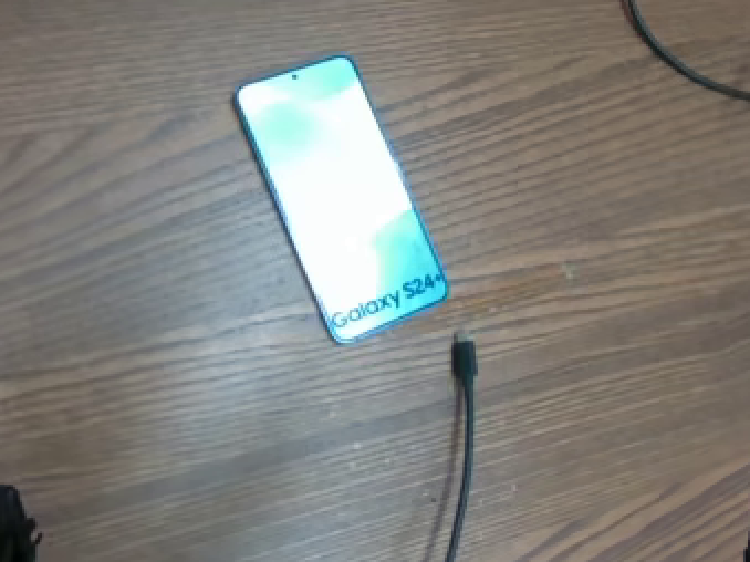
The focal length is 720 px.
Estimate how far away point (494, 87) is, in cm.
45.8
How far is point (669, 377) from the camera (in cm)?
46.1
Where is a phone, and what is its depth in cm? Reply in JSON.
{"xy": [359, 235], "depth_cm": 41.1}
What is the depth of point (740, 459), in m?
0.466
